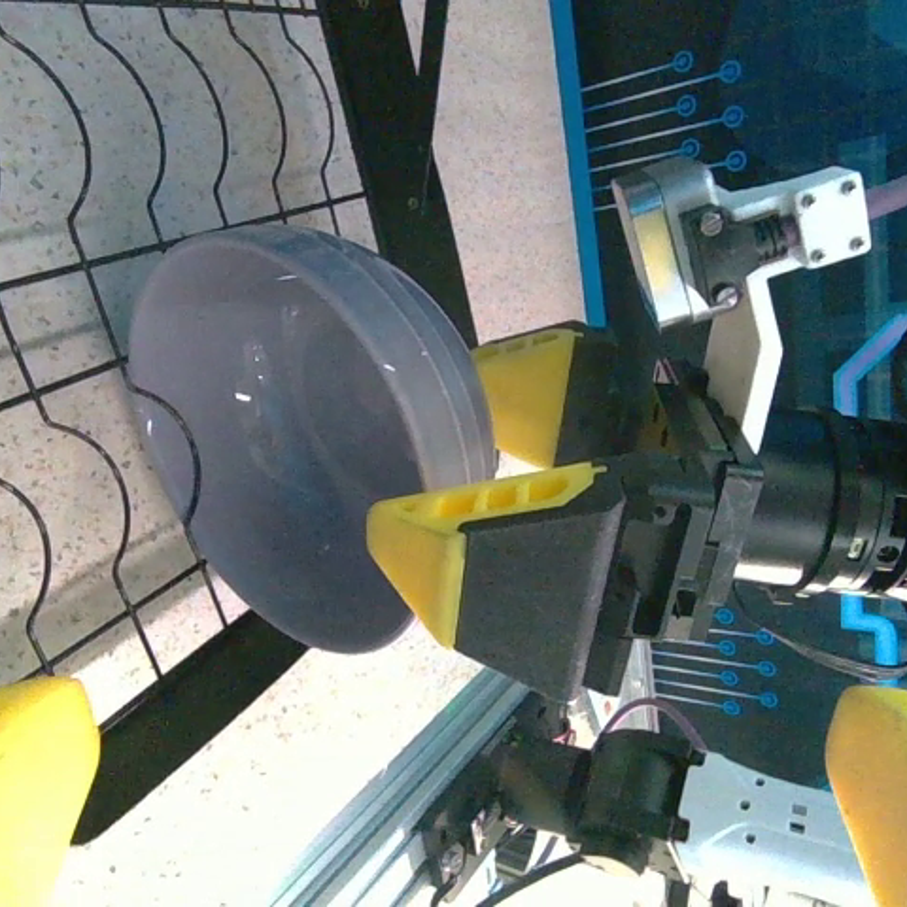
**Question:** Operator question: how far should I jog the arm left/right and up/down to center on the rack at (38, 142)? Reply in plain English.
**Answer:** 16.1 centimeters left and 5.2 centimeters up.

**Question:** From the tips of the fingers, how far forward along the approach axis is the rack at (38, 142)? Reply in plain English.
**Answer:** 23.0 centimeters more.

